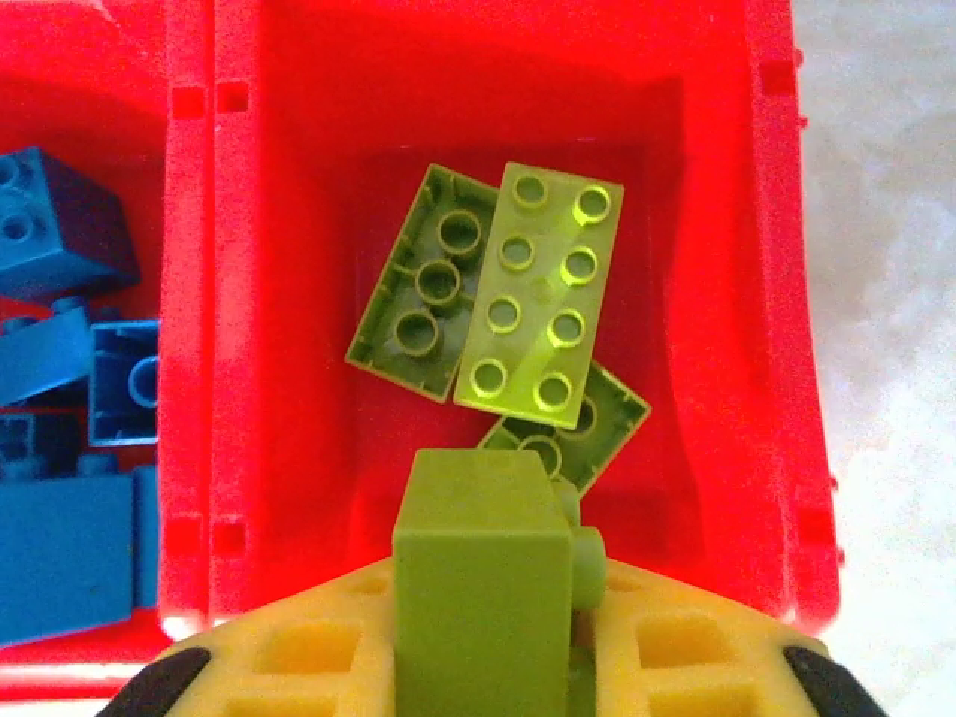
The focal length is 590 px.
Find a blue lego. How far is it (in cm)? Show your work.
Position in the image: (124, 396)
Edge pixels: (122, 444), (124, 322)
Apparent size = √((124 - 122)² + (444 - 322)²) = 122 px
True size ≈ 3.2 cm
Distance = focal length · true size / apparent size = 590 · 3.2 / 122 = 15.5 cm
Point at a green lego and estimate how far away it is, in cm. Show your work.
Position in the image: (529, 344)
Edge pixels: (514, 415), (565, 173)
Apparent size = √((565 - 514)² + (415 - 173)²) = 247 px
True size ≈ 6.3 cm
Distance = focal length · true size / apparent size = 590 · 6.3 / 247 = 15.0 cm
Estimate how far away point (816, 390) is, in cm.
11.3
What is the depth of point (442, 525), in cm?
6.5
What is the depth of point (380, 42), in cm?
13.9
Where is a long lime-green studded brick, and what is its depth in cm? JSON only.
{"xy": [496, 559], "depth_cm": 6.3}
